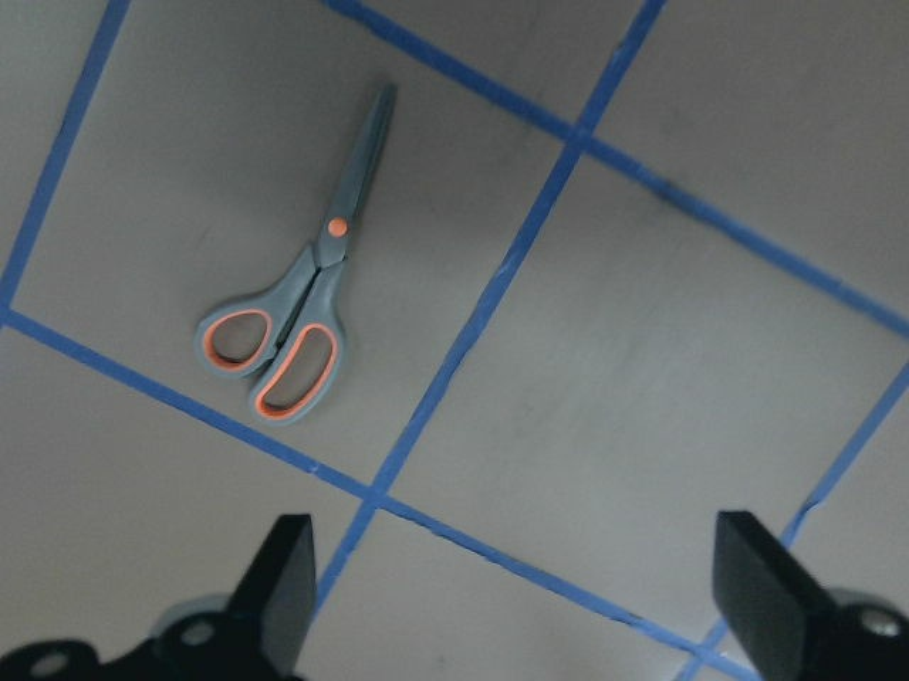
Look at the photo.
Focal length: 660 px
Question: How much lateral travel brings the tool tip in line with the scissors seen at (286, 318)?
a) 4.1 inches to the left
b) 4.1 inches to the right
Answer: a

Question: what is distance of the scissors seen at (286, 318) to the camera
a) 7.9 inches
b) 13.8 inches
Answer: b

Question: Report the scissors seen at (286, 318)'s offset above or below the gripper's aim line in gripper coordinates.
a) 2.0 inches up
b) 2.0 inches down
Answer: a

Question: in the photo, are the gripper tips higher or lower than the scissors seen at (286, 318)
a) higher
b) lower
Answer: b

